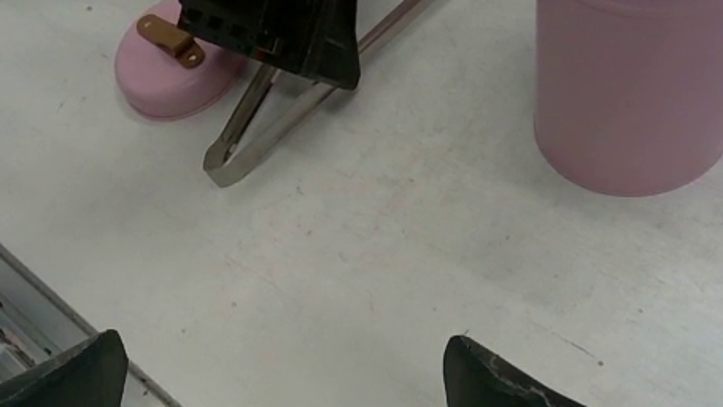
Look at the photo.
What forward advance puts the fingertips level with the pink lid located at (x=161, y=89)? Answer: Approx. 0.318 m.
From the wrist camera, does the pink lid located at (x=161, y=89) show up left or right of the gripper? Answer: Left.
